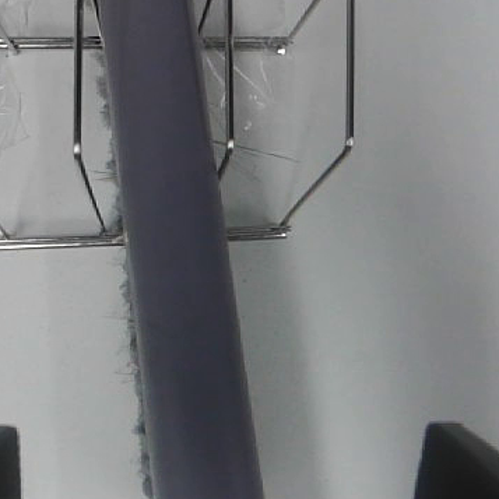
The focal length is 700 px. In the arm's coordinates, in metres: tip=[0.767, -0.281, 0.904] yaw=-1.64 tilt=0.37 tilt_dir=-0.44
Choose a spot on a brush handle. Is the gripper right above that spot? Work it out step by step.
Brush handle: at (197, 414)
Spot straight below the gripper: (178, 404)
Gap right in the image ~ 0.005 m
Gap up in the image ~ -0.003 m
Image right, in the arm's axes = (cos(yaw), sin(yaw)) = (cos(-1.64), sin(-1.64)) = (-0.069, -0.998)
Image up, in the arm's axes = (-sin(yaw), cos(yaw)) = (0.998, -0.069)
Move = gap right * image right + gap up * image up = 0.005 * (-0.069, -0.998) + (-0.003) * (0.998, -0.069) = (-0.003, -0.005) m
New position = tip + move = (0.767, -0.281) + (-0.003, -0.005) = (0.764, -0.286) m
Distance to move = sqrt((-0.003)**2 + (-0.005)**2) = 0.006 m
Lined up (within 0.02 m)? 0.006 < 0.02, so yes
